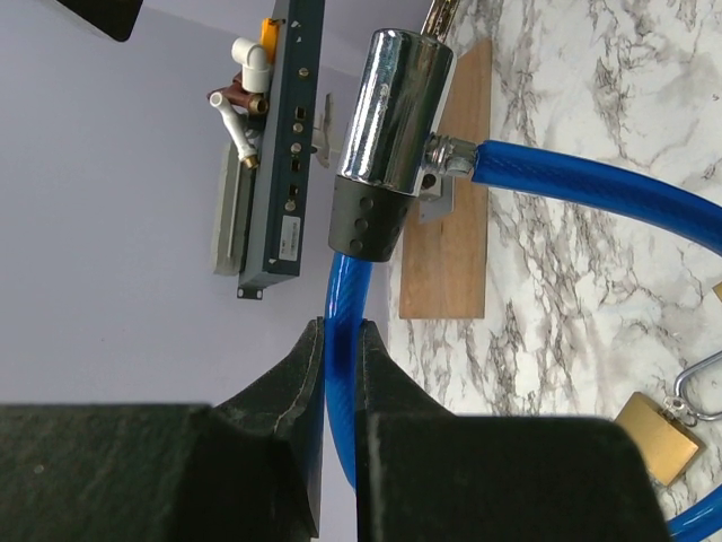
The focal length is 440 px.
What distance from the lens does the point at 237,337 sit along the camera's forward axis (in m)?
0.76

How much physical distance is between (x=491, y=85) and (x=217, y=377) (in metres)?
0.64

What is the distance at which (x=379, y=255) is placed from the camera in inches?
5.05

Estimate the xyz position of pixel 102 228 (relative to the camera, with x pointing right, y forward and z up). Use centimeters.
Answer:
(-41.7, 69.8, 7.6)

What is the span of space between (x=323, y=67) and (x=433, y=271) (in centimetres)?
53.1

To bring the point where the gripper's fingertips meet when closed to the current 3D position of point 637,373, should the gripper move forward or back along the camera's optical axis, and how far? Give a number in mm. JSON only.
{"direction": "forward", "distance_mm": 281}

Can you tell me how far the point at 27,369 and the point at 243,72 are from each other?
1.704ft

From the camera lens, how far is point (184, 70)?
0.80m

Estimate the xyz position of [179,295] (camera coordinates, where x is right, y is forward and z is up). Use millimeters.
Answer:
(-306, 731, -31)

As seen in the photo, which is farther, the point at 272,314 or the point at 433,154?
the point at 272,314

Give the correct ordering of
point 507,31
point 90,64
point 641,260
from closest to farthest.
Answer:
1. point 641,260
2. point 507,31
3. point 90,64

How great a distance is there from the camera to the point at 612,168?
0.12 metres

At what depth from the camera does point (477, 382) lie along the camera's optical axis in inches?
24.96

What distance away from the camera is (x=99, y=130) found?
722 mm

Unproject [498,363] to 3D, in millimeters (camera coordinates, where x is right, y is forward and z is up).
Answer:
(183, 601, -118)

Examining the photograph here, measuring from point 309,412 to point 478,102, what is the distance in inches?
27.63

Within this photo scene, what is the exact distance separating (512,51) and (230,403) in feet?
2.33

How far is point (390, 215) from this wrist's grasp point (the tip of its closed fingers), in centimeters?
4.6

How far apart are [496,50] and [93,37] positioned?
67.3cm

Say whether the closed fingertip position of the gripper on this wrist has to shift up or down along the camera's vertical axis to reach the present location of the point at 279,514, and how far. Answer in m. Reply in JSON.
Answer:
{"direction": "down", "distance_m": 0.017}

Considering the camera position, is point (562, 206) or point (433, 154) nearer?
point (433, 154)

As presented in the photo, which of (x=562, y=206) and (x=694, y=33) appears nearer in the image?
(x=694, y=33)

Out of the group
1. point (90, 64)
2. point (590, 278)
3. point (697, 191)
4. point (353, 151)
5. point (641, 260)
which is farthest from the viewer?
point (90, 64)

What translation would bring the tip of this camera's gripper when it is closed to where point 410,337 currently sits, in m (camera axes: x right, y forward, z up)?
(0.090, 0.660, -0.092)

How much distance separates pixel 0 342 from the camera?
24.35 inches

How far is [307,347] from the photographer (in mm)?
116

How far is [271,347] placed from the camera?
78.0 cm
